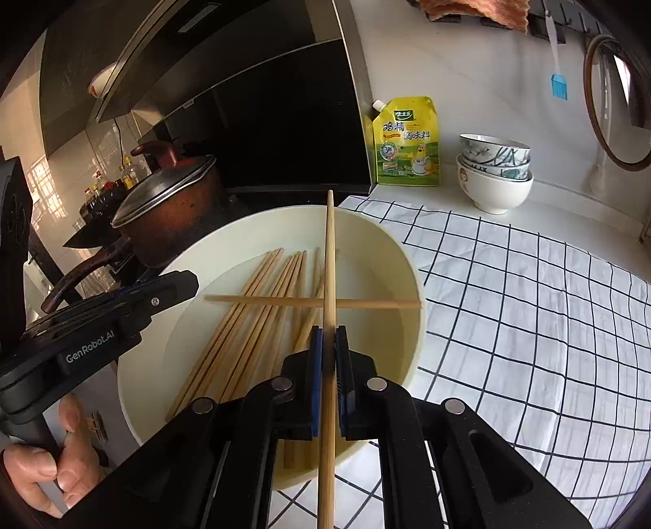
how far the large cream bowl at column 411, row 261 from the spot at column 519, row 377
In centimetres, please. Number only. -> 15.3
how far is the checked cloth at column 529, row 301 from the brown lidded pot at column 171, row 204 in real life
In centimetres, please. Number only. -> 43.8
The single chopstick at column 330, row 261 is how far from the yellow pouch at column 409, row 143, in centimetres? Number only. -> 36.9
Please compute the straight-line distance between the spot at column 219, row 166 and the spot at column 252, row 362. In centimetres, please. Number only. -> 58.2
